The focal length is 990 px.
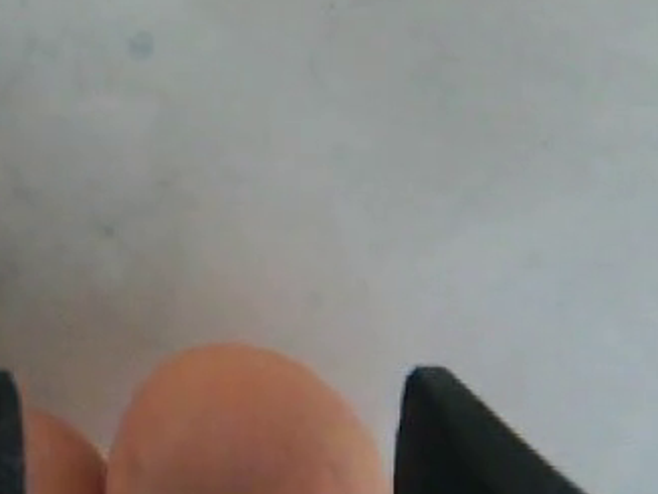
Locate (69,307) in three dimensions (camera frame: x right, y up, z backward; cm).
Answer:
(-4.6, -1.1, -17.5)

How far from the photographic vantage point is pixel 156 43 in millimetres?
153

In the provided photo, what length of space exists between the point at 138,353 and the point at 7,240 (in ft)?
0.102

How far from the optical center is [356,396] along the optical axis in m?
0.180

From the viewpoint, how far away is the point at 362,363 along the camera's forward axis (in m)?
0.177

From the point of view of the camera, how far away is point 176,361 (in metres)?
0.149

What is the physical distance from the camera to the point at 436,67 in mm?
154

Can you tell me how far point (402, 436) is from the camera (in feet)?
0.394

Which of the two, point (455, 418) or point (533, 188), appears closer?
point (455, 418)

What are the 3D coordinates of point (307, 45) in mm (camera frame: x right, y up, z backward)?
(-3, 31, -153)

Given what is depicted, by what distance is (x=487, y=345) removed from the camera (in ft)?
0.574

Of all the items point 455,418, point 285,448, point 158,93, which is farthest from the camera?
point 158,93

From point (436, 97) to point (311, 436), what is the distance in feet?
0.182

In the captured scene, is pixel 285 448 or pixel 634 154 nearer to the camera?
pixel 285 448

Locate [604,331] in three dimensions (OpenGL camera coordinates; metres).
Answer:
(0.045, -0.014, -0.173)

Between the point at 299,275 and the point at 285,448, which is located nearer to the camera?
the point at 285,448

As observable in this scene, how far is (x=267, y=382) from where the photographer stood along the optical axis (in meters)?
0.142

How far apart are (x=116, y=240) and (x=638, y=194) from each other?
85 millimetres

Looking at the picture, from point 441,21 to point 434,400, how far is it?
2.51 inches

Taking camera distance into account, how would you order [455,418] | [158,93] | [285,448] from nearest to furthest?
[455,418] → [285,448] → [158,93]

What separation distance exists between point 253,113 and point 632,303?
69 millimetres

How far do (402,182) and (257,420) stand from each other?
0.048 m

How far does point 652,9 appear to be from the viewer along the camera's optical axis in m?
0.149
